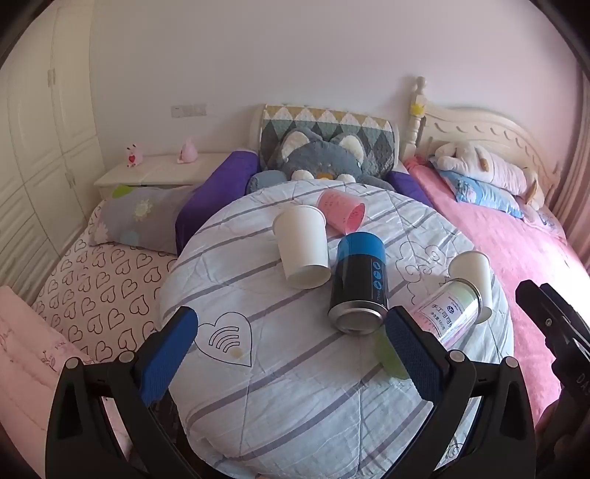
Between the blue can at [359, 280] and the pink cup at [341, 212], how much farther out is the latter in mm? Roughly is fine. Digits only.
113
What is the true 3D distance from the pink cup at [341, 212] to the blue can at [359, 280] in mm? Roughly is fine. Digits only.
140
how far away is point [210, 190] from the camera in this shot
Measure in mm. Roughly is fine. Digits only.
712
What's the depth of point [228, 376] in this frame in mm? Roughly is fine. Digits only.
184
